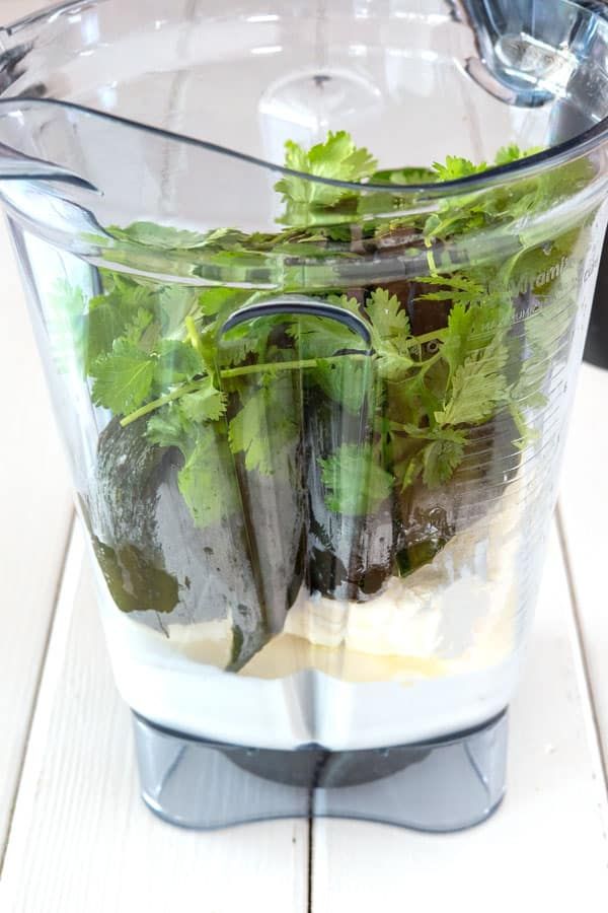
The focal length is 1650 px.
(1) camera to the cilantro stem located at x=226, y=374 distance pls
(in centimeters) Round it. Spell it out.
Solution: Forty-five centimetres.
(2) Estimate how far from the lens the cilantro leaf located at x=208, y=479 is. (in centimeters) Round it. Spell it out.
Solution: Forty-seven centimetres.
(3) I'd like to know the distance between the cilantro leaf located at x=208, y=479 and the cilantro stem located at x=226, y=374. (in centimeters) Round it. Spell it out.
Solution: Three centimetres.
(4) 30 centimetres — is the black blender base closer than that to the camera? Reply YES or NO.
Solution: NO.
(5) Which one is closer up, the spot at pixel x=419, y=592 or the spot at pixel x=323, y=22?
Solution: The spot at pixel x=419, y=592.
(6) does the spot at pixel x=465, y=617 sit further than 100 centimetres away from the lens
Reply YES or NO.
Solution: NO.
